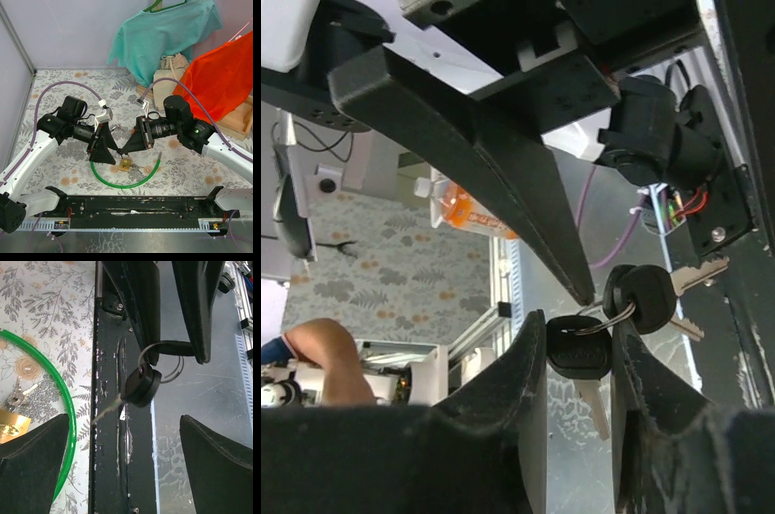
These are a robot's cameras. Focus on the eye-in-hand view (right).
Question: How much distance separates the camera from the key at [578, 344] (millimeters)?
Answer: 140 millimeters

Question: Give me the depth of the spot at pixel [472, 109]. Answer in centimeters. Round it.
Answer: 15 centimeters

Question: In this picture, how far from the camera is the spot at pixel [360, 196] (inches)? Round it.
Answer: 92 inches

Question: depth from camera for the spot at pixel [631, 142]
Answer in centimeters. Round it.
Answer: 40 centimeters

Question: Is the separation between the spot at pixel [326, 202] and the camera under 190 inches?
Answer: yes

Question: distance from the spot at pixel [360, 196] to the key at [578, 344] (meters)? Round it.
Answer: 2.35 meters

